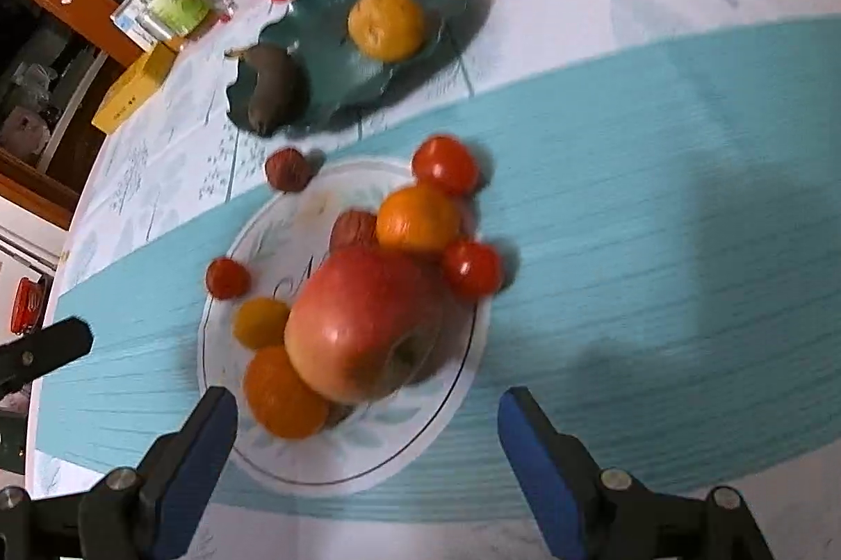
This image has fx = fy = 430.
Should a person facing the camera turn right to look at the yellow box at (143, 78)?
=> yes
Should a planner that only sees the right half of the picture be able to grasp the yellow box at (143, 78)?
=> no
